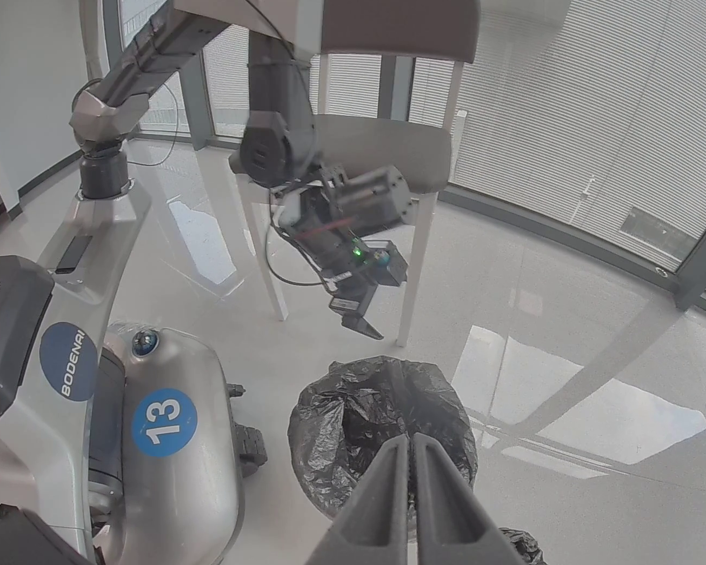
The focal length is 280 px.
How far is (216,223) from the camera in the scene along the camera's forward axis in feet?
3.560

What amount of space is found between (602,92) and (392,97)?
0.789m

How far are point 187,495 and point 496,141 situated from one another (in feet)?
4.316

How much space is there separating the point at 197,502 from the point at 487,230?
115.1 cm

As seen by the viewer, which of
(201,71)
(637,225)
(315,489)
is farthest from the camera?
(201,71)

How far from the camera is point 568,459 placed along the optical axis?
43.1 cm

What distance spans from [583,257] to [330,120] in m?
1.082

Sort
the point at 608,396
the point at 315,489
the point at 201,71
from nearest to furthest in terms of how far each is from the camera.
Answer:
1. the point at 315,489
2. the point at 608,396
3. the point at 201,71

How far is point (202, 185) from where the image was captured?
4.401ft

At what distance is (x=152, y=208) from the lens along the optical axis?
48.17 inches

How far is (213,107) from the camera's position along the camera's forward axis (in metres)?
1.594

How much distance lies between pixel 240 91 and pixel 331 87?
661 millimetres

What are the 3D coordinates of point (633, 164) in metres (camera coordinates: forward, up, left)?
(0.681, 0.471, -1.034)

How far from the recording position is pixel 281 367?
0.651m

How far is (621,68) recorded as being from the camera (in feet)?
1.743

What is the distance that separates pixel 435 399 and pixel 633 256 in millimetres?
1219

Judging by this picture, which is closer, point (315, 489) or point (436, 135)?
point (315, 489)

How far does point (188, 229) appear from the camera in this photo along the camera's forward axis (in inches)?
42.16

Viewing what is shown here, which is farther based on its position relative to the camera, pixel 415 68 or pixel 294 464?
pixel 415 68

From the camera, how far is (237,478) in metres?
0.293

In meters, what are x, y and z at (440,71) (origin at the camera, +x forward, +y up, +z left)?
(0.936, 0.860, -0.317)

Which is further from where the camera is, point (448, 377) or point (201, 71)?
point (201, 71)

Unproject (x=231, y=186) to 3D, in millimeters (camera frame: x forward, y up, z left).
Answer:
(1309, 464, 603)
